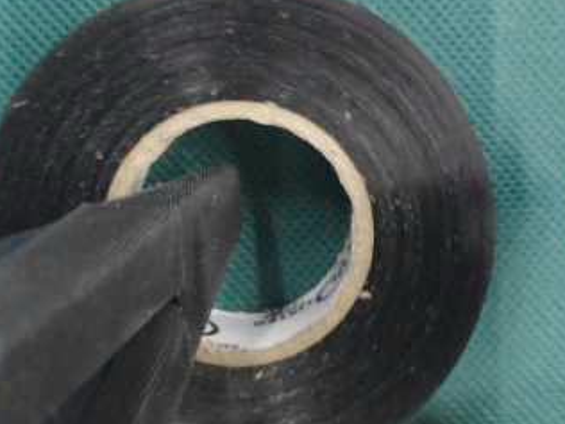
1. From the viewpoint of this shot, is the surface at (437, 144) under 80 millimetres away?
no
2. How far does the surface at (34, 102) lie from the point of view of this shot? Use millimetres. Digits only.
151
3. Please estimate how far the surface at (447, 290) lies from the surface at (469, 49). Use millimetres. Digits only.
38
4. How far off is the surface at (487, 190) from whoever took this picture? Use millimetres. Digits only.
152
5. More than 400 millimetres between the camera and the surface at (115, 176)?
no
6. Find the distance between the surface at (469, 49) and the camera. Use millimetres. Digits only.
169
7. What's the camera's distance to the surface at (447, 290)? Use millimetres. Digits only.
156
